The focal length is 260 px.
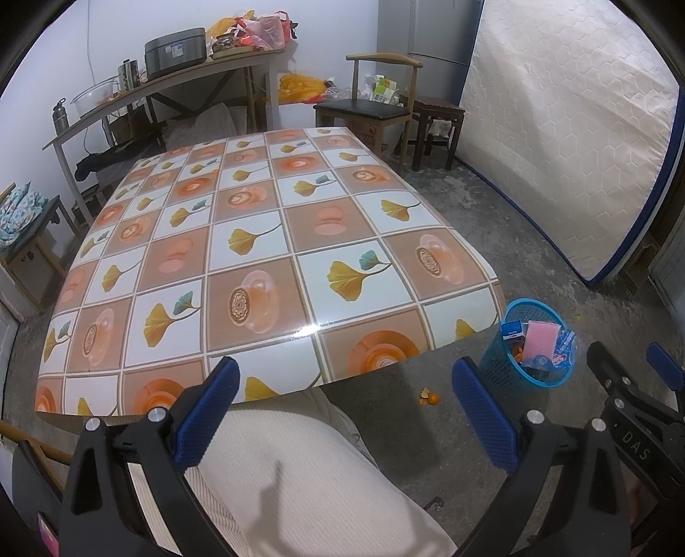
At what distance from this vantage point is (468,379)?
9.2 centimetres

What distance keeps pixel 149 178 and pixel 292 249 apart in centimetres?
46.3

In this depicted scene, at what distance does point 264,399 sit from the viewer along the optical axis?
0.188 m

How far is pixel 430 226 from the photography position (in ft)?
1.025

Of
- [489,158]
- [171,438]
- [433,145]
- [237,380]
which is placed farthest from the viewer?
[433,145]

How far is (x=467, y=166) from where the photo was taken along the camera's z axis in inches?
59.60

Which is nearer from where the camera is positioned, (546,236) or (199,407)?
(199,407)

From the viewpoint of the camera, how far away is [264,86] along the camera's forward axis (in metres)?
1.517

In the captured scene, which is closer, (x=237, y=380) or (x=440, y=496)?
(x=237, y=380)

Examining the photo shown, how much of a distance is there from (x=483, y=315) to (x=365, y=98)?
5.139ft

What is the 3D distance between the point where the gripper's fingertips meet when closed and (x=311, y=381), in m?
0.081

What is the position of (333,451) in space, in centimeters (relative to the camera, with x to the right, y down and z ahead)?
(-0.8, 12.7, 17.9)

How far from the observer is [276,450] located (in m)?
0.163

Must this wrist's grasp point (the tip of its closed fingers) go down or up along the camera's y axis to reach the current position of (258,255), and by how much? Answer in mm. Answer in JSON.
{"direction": "up", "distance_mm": 71}

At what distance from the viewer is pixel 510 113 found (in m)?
1.039

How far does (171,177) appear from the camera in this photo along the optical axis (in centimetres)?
42.6

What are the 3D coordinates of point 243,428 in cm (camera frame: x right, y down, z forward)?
(-7.5, 10.5, 17.0)

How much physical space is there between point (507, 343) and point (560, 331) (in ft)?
0.594

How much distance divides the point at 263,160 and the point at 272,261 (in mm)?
286

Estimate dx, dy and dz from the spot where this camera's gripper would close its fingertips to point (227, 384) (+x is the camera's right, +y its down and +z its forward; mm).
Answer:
(-47, 4, -35)

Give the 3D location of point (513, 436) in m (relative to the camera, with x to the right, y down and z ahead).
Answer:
(0.051, 0.044, 0.057)

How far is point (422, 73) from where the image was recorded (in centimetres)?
131.0

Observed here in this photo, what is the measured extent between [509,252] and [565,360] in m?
0.678

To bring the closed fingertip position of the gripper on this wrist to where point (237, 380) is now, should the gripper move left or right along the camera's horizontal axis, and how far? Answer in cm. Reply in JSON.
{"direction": "left", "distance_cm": 4.6}

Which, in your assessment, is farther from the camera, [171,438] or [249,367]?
[249,367]

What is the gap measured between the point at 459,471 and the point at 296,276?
60.8 centimetres

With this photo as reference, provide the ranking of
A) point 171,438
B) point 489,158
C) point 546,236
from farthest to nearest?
point 489,158
point 546,236
point 171,438
